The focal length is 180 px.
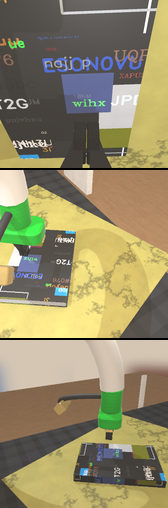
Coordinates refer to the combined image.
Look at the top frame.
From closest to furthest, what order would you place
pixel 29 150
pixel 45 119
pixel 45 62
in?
pixel 45 62
pixel 45 119
pixel 29 150

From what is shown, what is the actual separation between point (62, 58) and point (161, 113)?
156 millimetres

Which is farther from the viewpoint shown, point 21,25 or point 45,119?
point 45,119

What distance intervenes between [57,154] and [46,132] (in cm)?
5.4

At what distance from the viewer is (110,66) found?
0.164 m

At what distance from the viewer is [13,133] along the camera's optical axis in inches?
9.02

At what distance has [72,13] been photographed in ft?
0.439

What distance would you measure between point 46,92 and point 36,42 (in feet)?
0.179

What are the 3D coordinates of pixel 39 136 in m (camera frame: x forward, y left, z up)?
(0.233, 0.055, -0.066)

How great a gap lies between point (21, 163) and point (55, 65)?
23.6 cm

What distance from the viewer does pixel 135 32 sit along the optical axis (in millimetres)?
143

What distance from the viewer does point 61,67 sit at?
165 millimetres

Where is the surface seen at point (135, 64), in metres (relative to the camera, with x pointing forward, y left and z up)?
(0.163, -0.046, 0.017)

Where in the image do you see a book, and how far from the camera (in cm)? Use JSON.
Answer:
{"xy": [62, 68], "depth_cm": 16.6}

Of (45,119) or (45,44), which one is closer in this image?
(45,44)

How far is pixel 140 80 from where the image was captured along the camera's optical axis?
17.5 centimetres

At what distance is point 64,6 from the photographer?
0.131 metres

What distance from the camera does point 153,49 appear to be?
17.8cm
